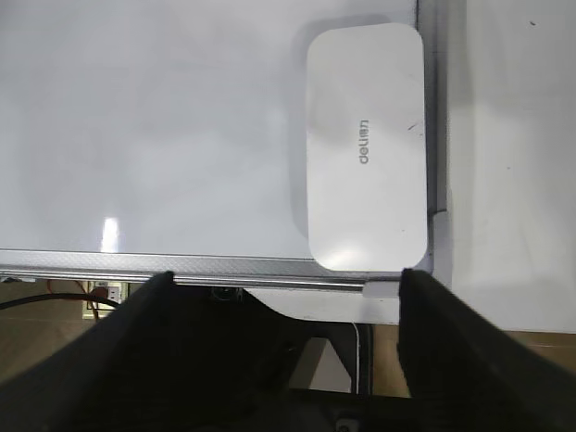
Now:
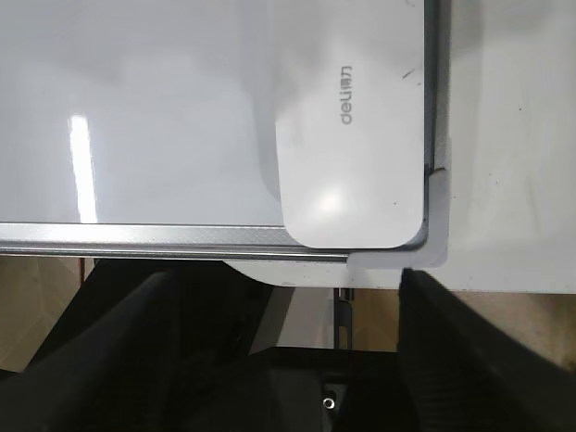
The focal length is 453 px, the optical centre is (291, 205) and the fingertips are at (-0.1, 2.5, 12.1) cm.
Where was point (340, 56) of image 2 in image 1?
[359, 112]
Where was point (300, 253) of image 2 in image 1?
[321, 282]
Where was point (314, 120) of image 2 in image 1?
[337, 160]
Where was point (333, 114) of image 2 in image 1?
[353, 156]
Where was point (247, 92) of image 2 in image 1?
[281, 149]
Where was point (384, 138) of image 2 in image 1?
[394, 175]
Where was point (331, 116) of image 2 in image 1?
[350, 158]
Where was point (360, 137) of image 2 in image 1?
[374, 176]
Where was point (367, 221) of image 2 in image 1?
[379, 246]
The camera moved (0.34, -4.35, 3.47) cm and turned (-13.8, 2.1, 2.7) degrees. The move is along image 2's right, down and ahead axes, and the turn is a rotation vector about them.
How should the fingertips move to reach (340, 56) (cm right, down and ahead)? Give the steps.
Same point in image 1: (359, 112)
Lens distortion: small
Without the rotation = (359, 112) rotated by (13.8, -2.1, -2.7) degrees = (340, -12)
Disparity in y = -12 − 56 = -68 px
Pixels from centre = -12 − 205 = -217 px
Depth = (focal length × move down − pixels from centre × move ahead) / disparity = (453 × (-4.35) − (-217) × 3.47) / (-68) = (-1970.55 − (-752.99)) / (-68) = -1217.56 / (-68) = 17.9 cm
Right of the camera = (x − centre x) × depth / focal length = (340 − 291) × 17.9 / 453 = 1.9 cm
Down from the camera = (y − centre y) × depth / focal length = (56 − 205) × 17.9 / 453 = -5.9 cm
From the fingertips = (right, down, depth) − fingertips = (1.9, -5.9, 17.9) − (-0.1, 2.5, 12.1) = (2.0, -8.4, 5.8) cm
Would closing now pinch that exact spot? no
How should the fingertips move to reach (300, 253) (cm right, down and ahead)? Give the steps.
Same point in image 1: (321, 282)
Lens distortion: small
Without the rotation = (321, 282) rotated by (13.8, -2.1, -2.7) degrees = (305, 171)
Disparity in y = 171 − 253 = -82 px
Pixels from centre = 171 − 205 = -34 px
Depth = (focal length × move down − pixels from centre × move ahead) / disparity = (453 × (-4.35) − (-34) × 3.47) / (-82) = (-1970.55 − (-117.98)) / (-82) = -1852.57 / (-82) = 22.6 cm
Right of the camera = (x − centre x) × depth / focal length = (300 − 291) × 22.6 / 453 = 0.4 cm
Down from the camera = (y − centre y) × depth / focal length = (253 − 205) × 22.6 / 453 = 2.4 cm
From the fingertips = (right, down, depth) − fingertips = (0.4, 2.4, 22.6) − (-0.1, 2.5, 12.1) = (0.5, -0.1, 10.5) cm
Would closing now pinch that exact spot? no
